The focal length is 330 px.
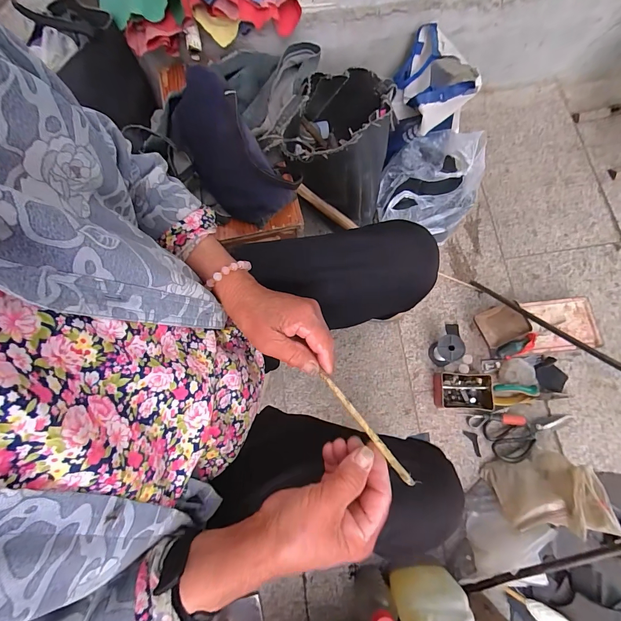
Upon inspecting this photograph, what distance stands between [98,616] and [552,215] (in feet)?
3.77

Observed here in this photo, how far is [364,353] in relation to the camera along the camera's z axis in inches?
32.57

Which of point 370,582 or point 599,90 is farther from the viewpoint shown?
point 599,90

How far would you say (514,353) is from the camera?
75.0 centimetres

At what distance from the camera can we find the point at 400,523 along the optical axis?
1.099 ft

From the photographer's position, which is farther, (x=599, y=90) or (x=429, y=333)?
(x=599, y=90)

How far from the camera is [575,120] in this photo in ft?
3.19

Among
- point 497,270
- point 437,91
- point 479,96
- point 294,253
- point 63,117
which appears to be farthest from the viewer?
point 479,96

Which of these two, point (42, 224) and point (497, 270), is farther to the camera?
point (497, 270)

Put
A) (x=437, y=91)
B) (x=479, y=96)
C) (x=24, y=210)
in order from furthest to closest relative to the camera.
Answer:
1. (x=479, y=96)
2. (x=437, y=91)
3. (x=24, y=210)

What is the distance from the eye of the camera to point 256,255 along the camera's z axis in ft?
1.37

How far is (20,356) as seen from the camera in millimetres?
169

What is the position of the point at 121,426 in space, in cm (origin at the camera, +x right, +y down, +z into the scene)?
(-12.6, 7.7, 22.2)

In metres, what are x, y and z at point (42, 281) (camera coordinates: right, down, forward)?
(-0.144, -0.015, 0.179)

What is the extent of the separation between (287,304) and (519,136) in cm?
105.7

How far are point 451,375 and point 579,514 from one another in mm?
322

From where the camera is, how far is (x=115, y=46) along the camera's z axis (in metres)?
0.75

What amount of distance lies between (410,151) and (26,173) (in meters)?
0.84

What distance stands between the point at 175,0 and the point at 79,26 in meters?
0.22

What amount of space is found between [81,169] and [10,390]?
147 millimetres

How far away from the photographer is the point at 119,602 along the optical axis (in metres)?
0.24

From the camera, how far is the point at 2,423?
0.16m

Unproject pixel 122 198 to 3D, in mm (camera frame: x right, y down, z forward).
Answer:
(-158, -94, 280)
